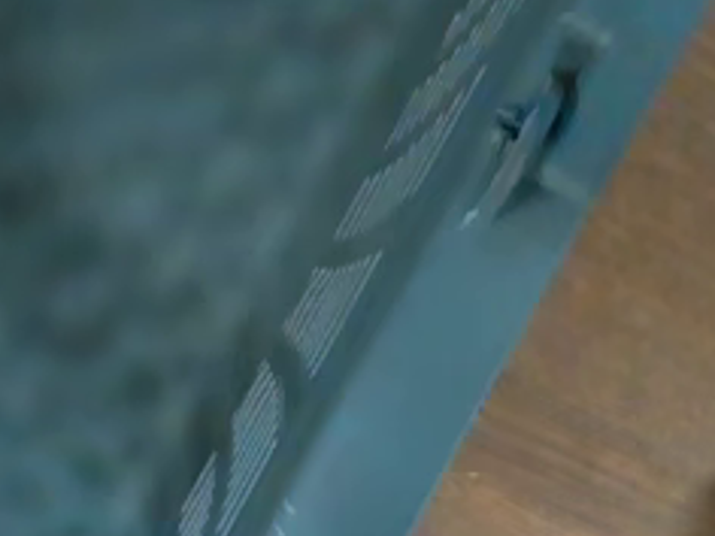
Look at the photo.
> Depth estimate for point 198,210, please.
roughly 38.9 cm
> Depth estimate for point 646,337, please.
roughly 40.5 cm
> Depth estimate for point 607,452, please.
roughly 40.1 cm
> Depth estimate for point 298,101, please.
roughly 39.2 cm
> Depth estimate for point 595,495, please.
roughly 40.0 cm
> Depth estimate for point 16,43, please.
roughly 39.4 cm
